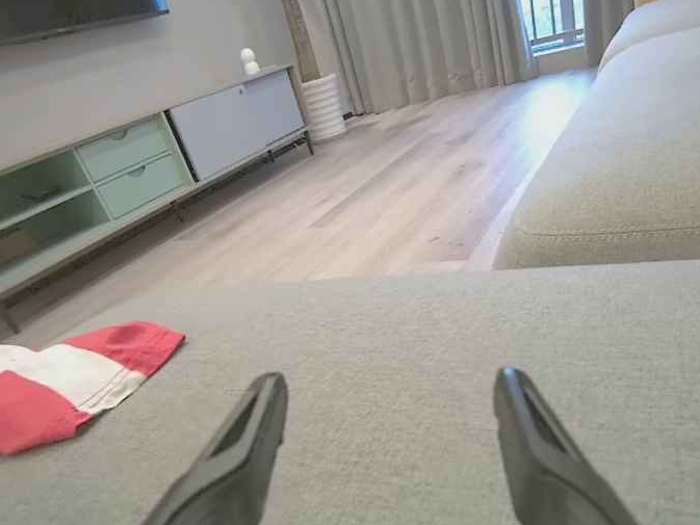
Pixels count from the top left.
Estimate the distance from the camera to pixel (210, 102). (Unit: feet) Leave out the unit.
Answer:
8.5
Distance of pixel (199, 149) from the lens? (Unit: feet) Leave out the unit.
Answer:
8.2
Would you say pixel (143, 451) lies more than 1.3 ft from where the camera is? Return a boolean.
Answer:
False
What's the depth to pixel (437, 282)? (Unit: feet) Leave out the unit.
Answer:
1.3
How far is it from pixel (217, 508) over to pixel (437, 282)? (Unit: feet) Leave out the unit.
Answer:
1.1
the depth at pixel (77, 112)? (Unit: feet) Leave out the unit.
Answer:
8.0
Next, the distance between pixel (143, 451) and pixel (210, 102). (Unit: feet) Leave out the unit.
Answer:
8.2
